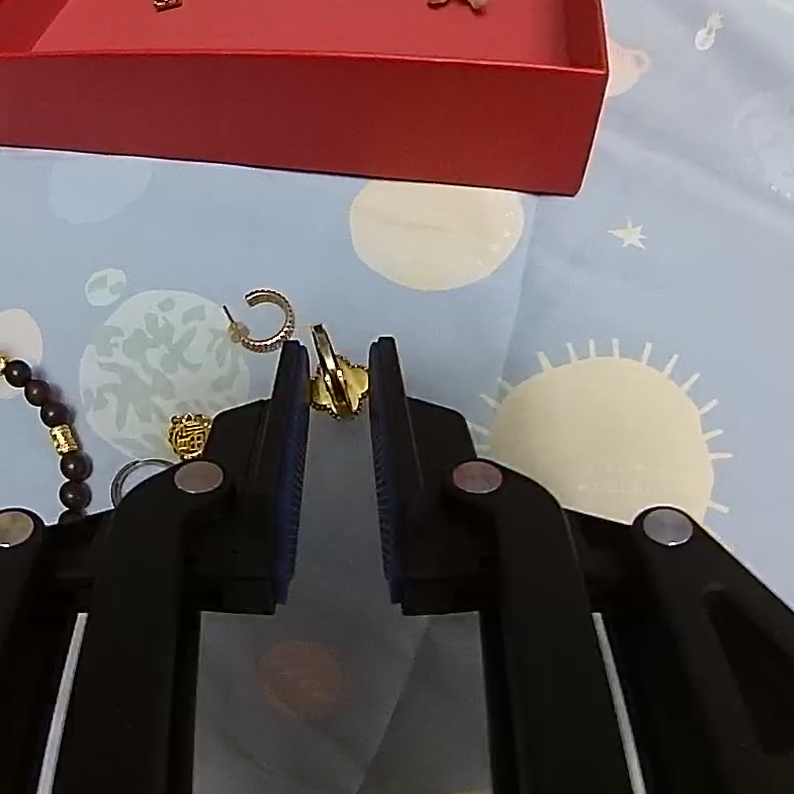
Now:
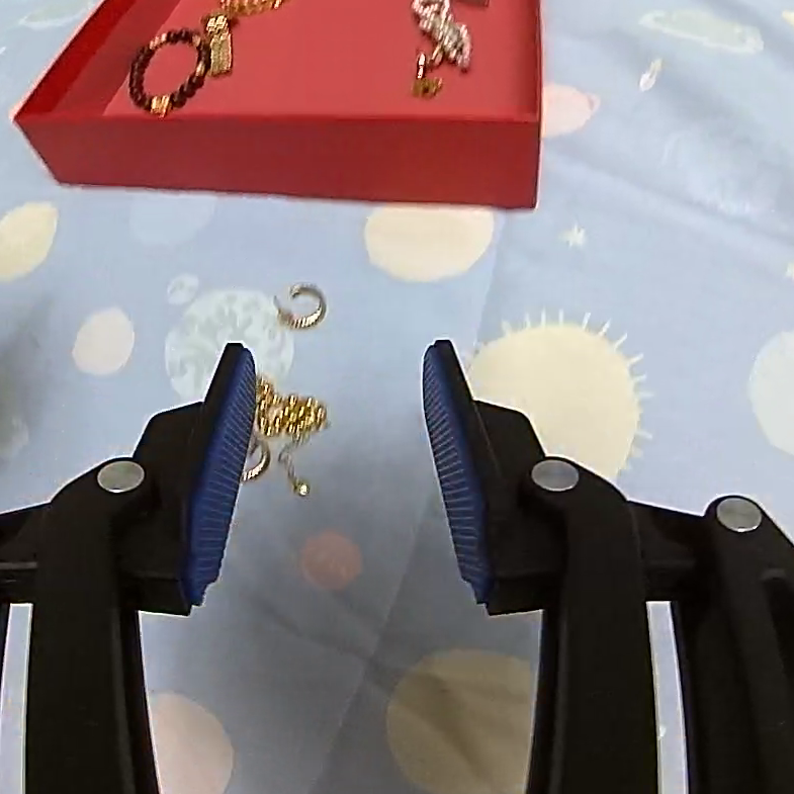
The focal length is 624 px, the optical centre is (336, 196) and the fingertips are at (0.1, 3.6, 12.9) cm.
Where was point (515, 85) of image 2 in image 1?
[546, 27]
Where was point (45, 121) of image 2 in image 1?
out of view
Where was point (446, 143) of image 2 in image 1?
[462, 97]
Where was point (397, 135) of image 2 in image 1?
[396, 84]
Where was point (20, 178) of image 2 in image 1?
out of view
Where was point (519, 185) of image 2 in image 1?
[559, 159]
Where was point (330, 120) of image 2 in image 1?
[312, 57]
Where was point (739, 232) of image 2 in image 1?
out of view
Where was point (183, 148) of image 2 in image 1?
[118, 97]
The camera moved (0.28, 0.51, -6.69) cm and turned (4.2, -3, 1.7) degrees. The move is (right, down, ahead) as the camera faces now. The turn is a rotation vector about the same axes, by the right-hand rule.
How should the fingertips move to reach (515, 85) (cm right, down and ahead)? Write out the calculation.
Match in image 1: (546, 27)
Lens distortion: noticeable, but triangulation still works here
Corrected for the turn = (546, 27) rotated by (-4.2, 3, -1.7) degrees = (575, 66)
Disparity in x = 575 - 515 = 60 px
Pixels from centre = 575 - 336 = 239 px
Depth = (focal length · move right - pixels from centre · move ahead) / disparity = (624 · 0.28 - 239 · (-6.69)) / 60 = (174.72 - (-1598.91)) / 60 = 1773.63 / 60 = 29.6 cm
Right of the camera ≈ 8.9 cm
Down from the camera ≈ -5.5 cm
From the fingertips = (right, down, depth) - fingertips = (8.9, -5.5, 29.6) - (0.1, 3.6, 12.9) = (8.8, -9.1, 16.7) cm
Is that point where the fingertips would close? no
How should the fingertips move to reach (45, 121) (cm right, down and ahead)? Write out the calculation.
Match in image 1: out of view, so can't triangulate
Estimated depth ≈ 26.9 cm
Right of the camera ≈ -13.7 cm
Down from the camera ≈ -3.5 cm
From the fingertips = (right, down, depth) - fingertips = (-13.7, -3.5, 26.9) - (0.1, 3.6, 12.9) = (-13.8, -7.1, 14.0) cm
Is that point where the fingertips would close? no
